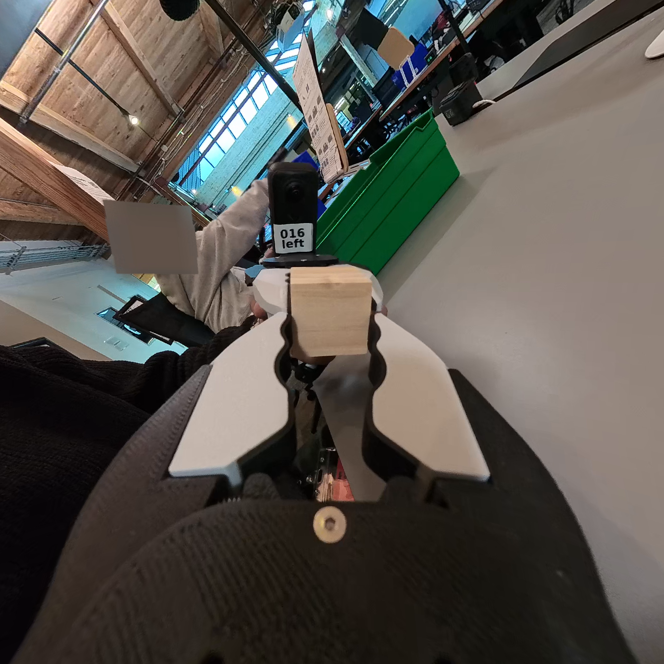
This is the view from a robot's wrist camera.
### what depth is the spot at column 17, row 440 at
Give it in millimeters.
236 mm.

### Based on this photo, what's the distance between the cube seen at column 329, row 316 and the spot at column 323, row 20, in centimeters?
739.6 cm.

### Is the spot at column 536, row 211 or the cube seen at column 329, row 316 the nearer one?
The cube seen at column 329, row 316.

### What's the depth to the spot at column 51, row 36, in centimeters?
261.9 cm.

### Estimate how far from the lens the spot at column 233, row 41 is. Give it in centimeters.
462.9 cm.

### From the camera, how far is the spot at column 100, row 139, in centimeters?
405.3 cm.

